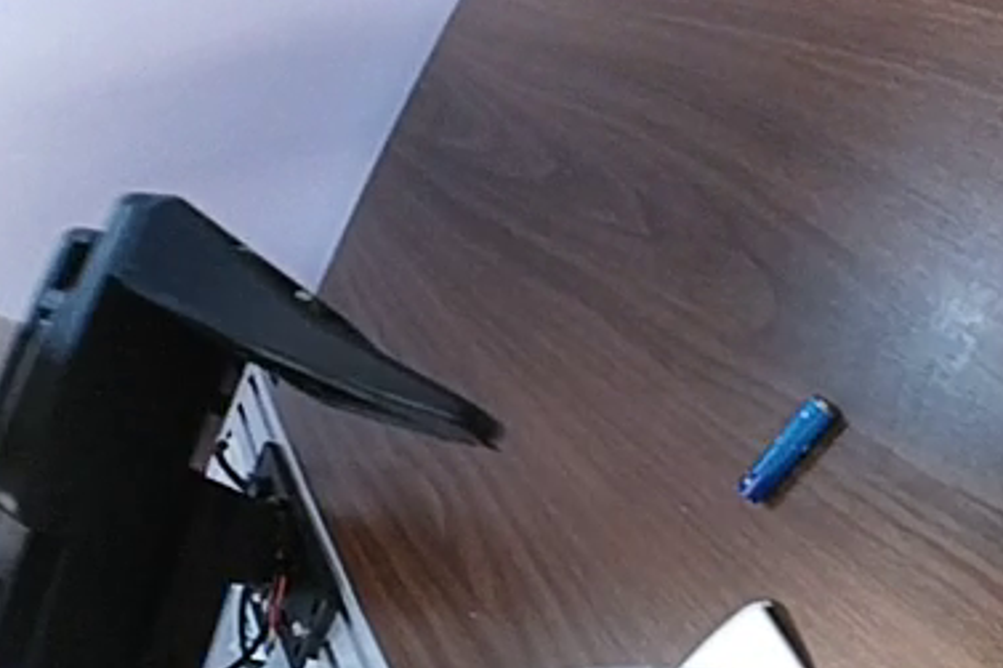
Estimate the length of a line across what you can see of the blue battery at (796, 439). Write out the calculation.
Real size ~ 4.4 cm
Edges: (746, 495), (830, 402)
Size in the image = sqrt((830 - 746)**2 + (495 - 402)**2) = 125 px
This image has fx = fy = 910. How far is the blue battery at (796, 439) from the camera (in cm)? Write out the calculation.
Depth = focal length * real size / size in the image = 910 * 4.4 / 125 = 32.0 cm
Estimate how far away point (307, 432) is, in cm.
62.6
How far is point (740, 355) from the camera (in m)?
0.33
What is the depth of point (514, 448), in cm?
42.7
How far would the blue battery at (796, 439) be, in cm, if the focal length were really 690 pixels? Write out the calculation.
Depth = focal length * real size / size in the image = 690 * 4.4 / 125 = 24.3 cm
